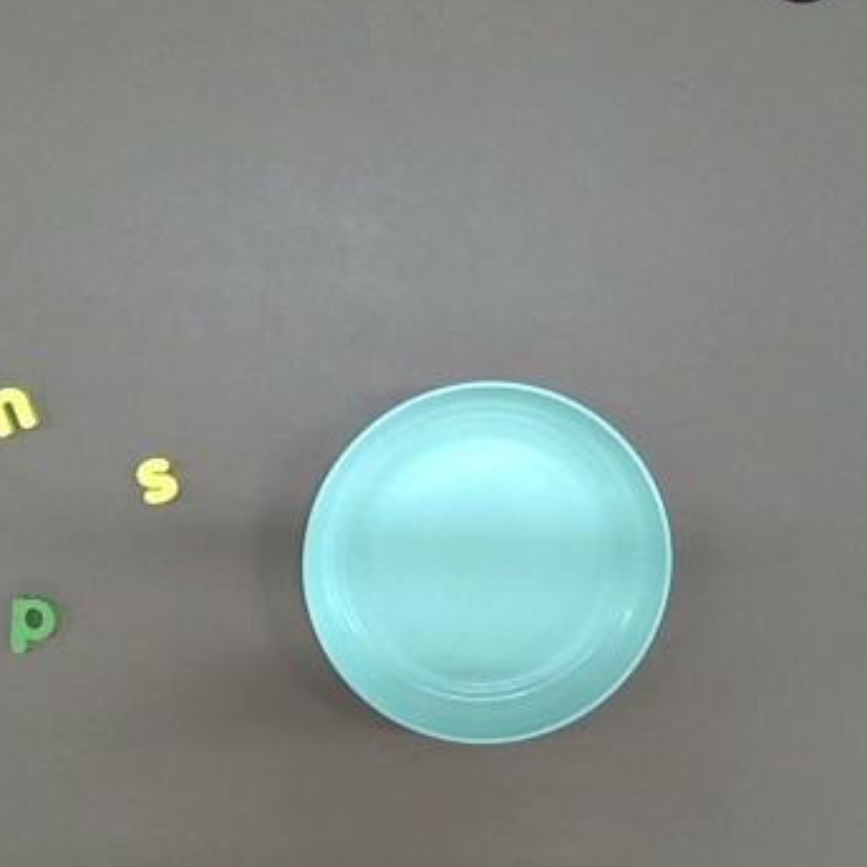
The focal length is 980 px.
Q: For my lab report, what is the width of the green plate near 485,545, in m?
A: 0.196 meters
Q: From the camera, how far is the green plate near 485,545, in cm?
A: 54.3 centimeters
